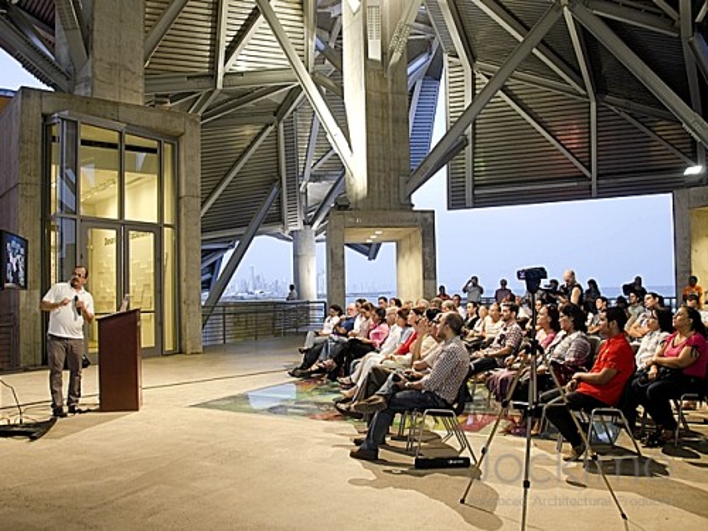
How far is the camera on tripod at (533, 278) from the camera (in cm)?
392.4
